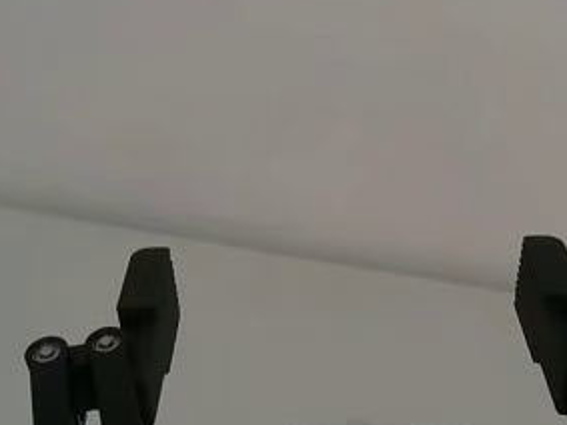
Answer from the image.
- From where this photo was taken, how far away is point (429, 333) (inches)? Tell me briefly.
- The camera sees point (429, 333) at a depth of 17 inches.
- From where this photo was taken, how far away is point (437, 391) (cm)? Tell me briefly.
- From the viewpoint of this photo, point (437, 391) is 39 centimeters away.
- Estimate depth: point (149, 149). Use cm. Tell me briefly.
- From where the picture was taken, point (149, 149) is about 46 centimeters away.
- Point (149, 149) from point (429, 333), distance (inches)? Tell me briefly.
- The estimated distance from point (429, 333) to point (149, 149) is 7 inches.
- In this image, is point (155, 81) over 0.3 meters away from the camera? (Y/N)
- Y.
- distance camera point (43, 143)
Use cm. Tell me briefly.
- From the viewpoint of this photo, point (43, 143) is 48 centimeters away.
